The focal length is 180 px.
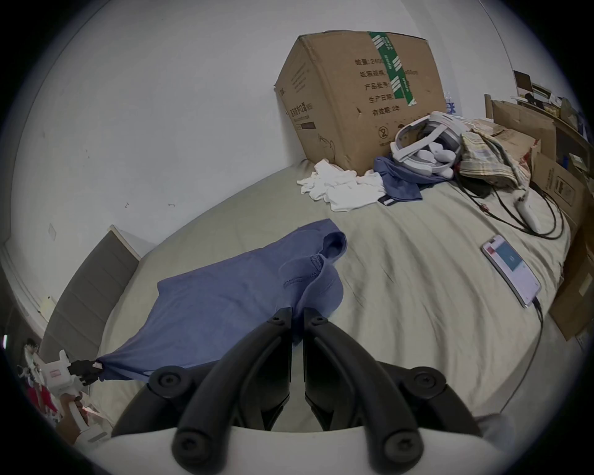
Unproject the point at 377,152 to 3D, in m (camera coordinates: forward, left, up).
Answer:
(0.475, -0.255, 0.270)

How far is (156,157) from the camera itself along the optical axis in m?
0.785

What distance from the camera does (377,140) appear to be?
452mm

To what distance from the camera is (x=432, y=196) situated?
0.349 meters

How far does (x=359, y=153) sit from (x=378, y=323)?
0.460 meters

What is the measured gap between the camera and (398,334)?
19.1cm

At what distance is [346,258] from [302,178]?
528mm

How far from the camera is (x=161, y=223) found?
101.5 cm

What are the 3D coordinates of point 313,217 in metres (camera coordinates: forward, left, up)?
(0.478, -0.045, 0.056)

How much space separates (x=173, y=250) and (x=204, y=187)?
43.4 cm

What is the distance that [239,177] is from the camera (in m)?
1.010

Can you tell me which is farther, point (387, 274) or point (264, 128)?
point (264, 128)

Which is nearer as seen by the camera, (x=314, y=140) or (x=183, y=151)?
(x=314, y=140)

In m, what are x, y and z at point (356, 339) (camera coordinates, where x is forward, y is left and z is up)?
(0.212, -0.084, -0.143)

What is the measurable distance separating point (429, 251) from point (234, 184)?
105.2cm

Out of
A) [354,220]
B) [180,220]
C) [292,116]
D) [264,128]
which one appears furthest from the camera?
[180,220]

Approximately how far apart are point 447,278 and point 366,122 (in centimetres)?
45.5

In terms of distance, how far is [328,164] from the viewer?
1.893ft

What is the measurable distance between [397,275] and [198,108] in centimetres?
117.2

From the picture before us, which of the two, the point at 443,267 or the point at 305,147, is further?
the point at 305,147

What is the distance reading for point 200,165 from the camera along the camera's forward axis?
90.3 cm

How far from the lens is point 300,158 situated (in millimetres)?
1034

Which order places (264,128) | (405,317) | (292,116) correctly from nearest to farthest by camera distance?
(405,317)
(292,116)
(264,128)
